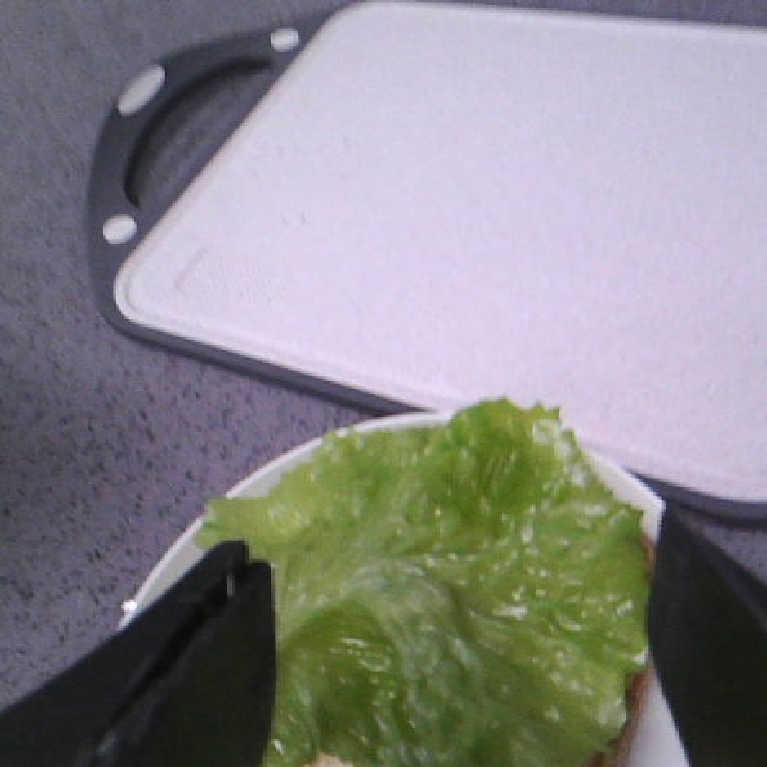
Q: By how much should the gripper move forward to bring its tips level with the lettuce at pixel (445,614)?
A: 2.7 in
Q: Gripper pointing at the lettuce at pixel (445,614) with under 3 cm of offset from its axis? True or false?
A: false
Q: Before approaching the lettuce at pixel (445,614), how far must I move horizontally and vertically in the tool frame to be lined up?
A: left by 0.1 in / down by 2.2 in
